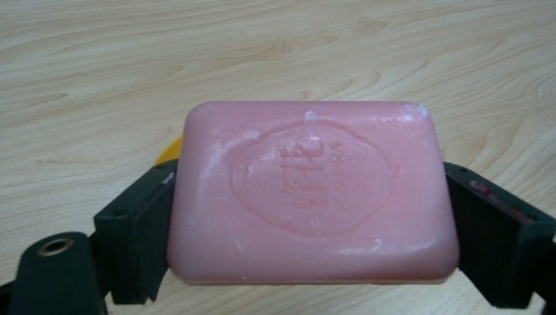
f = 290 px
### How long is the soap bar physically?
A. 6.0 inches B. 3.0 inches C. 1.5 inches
B

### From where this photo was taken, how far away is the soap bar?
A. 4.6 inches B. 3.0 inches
B

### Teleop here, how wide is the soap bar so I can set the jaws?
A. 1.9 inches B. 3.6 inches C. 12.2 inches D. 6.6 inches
A

